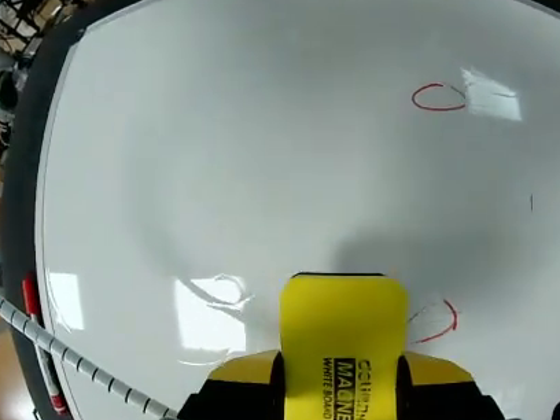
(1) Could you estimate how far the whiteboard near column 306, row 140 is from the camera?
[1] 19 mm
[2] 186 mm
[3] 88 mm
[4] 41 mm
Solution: [2]
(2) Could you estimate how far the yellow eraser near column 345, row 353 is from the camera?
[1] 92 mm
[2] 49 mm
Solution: [1]
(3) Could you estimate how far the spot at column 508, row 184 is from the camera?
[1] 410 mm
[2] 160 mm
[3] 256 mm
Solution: [2]
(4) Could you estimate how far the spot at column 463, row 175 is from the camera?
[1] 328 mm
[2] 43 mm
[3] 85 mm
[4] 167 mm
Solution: [4]
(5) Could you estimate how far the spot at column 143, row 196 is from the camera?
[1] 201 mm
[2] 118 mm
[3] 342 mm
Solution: [1]
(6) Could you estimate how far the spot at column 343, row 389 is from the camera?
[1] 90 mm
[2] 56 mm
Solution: [1]
